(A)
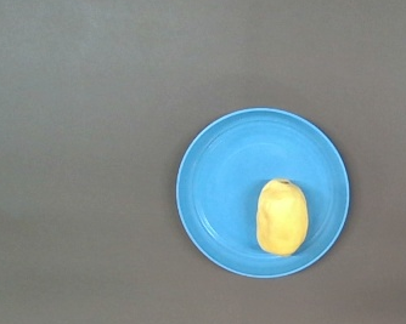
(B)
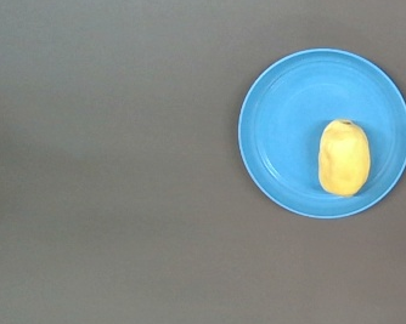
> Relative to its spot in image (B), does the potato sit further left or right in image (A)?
left
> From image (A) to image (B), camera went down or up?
down
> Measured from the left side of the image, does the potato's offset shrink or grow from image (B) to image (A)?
shrink
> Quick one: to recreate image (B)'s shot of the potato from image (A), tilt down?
yes
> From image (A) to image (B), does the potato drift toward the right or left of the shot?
right
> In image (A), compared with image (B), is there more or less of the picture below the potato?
less
